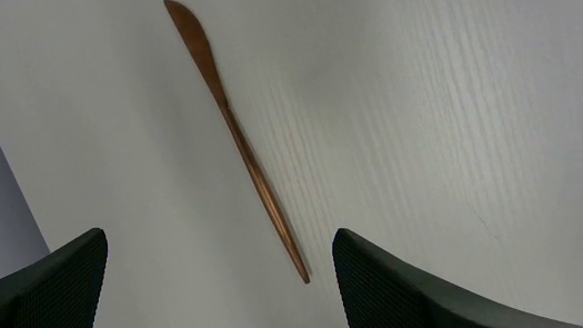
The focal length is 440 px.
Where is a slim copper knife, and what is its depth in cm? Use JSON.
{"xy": [239, 139], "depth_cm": 29.0}
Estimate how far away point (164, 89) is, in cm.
29.9
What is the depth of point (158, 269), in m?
0.356
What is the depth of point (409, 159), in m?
0.263
